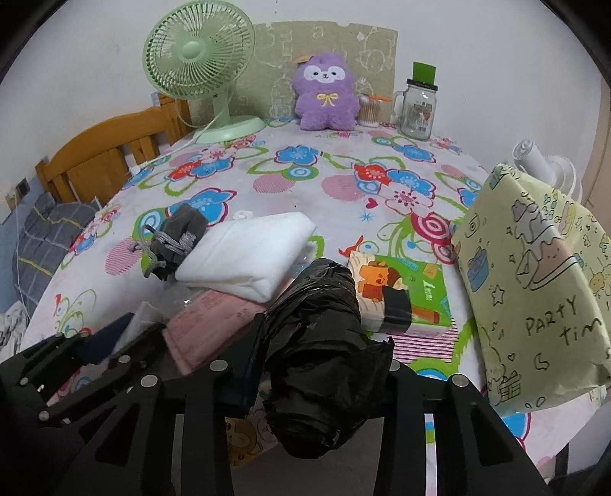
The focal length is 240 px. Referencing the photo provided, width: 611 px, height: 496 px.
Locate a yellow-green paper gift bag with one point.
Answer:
(535, 286)

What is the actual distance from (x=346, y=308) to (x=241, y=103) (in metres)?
0.647

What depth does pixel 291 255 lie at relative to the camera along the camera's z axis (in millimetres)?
144

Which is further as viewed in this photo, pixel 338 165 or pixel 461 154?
pixel 461 154

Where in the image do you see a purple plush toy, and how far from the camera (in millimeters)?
(325,94), 399 millimeters

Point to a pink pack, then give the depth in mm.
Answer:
[214,321], 132 mm

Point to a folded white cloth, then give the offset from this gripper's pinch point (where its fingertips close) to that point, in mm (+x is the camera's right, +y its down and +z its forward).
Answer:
(248,256), offset (-35, -40, 14)

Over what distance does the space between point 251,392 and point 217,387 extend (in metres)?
0.012

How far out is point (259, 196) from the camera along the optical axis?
262 millimetres

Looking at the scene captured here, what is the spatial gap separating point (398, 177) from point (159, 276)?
31.0 cm

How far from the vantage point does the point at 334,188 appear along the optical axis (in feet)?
0.886

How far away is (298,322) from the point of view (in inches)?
3.35

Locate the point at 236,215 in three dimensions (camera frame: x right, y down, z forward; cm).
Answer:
(-7.0, -4.8, 23.6)

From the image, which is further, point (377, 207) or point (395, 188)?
point (395, 188)

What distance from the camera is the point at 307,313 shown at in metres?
0.089

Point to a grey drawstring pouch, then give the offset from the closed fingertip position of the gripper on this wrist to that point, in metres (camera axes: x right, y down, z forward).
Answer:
(176, 239), offset (-0.099, -0.054, 0.032)

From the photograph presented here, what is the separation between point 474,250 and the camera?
148 mm

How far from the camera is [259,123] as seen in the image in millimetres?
464

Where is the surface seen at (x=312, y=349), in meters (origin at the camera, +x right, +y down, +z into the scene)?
(0.003, 0.028, 0.071)

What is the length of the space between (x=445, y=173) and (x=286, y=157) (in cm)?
26.0

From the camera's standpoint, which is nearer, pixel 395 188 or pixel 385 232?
pixel 385 232

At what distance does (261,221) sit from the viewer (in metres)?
0.165
